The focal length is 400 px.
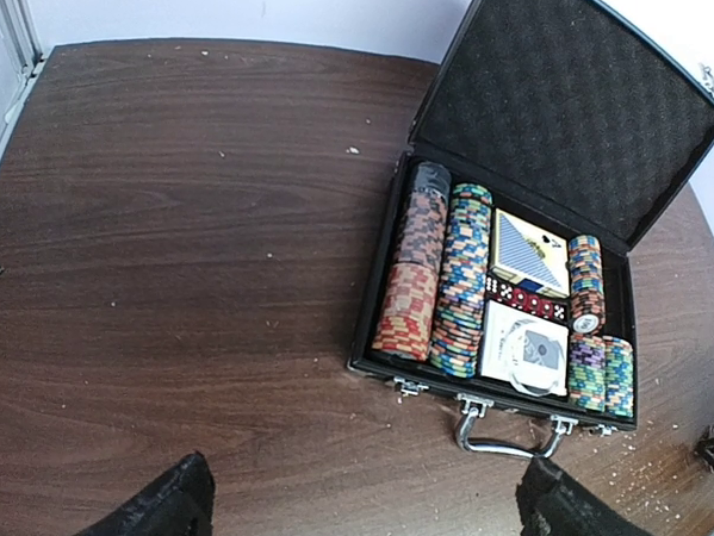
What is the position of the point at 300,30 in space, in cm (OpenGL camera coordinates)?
(-6.9, 29.1, -43.1)

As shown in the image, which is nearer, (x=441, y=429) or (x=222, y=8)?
(x=441, y=429)

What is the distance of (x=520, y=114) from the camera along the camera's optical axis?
13.04 inches

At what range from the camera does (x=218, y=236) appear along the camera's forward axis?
310mm

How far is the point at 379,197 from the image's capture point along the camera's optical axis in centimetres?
36.9

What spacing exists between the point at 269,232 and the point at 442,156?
172mm

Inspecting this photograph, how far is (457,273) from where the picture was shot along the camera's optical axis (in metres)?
0.312

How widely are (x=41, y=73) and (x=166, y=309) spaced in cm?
34.1

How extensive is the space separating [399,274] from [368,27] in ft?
1.104

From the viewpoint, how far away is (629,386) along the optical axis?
1.016 ft

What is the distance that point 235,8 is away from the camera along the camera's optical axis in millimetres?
386

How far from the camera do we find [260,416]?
0.863 ft

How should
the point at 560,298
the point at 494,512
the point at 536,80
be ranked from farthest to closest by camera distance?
the point at 560,298 > the point at 536,80 > the point at 494,512

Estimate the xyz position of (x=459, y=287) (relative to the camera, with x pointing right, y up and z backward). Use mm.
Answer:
(80, -15, -305)

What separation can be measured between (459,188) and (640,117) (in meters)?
0.206

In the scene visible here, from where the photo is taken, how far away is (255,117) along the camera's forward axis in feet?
1.215

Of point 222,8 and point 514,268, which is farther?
point 222,8

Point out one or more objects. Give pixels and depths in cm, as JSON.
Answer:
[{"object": "silver handle", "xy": [500, 449], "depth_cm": 29.0}, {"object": "card deck box", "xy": [525, 347], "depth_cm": 30.8}]
